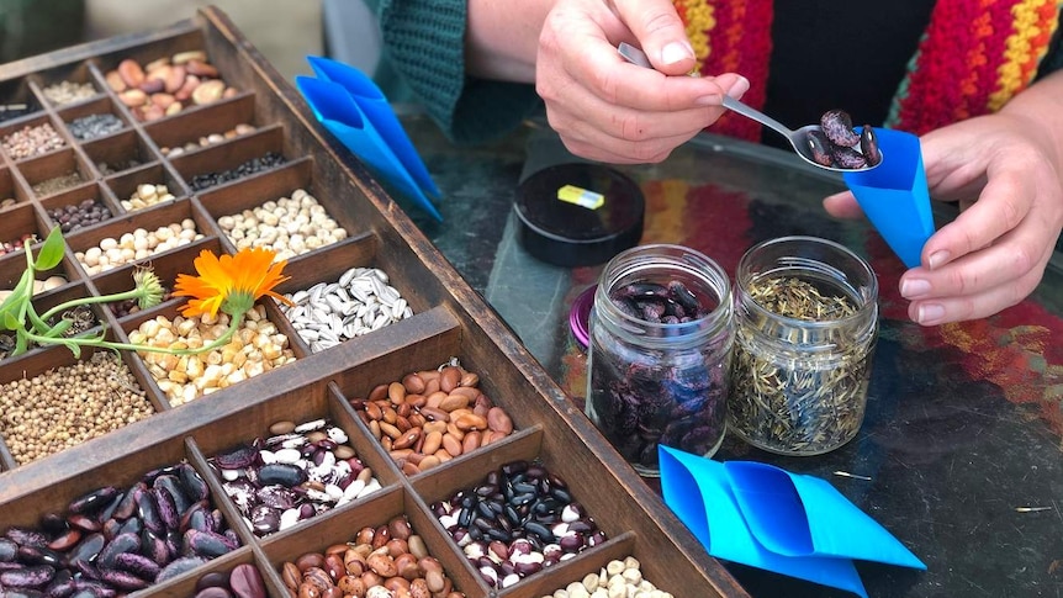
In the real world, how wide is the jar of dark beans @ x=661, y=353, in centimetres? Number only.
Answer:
5.8
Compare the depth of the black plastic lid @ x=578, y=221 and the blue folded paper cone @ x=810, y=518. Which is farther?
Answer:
black plastic lid
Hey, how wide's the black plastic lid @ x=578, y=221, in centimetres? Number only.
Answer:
6.4
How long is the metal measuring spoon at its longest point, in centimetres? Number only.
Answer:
12.7
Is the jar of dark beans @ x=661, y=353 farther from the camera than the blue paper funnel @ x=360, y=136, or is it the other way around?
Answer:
blue paper funnel
